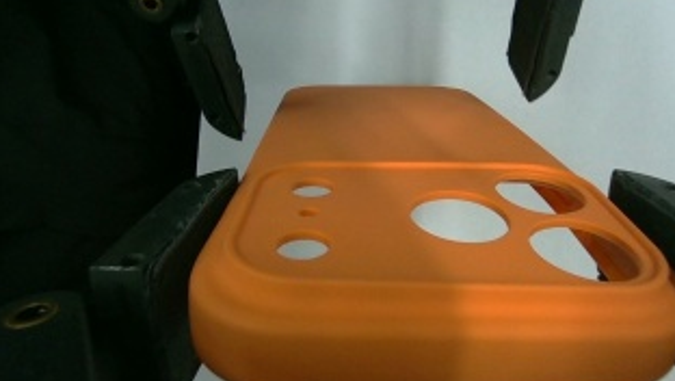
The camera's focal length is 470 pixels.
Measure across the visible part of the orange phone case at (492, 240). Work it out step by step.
Real size ≈ 6.7 cm
Opposite edges: (208, 240), (647, 240)
Apparent size = 647 − 208 = 439 px
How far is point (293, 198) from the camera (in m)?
0.080
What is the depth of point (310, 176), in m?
0.088
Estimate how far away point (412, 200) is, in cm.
8.0
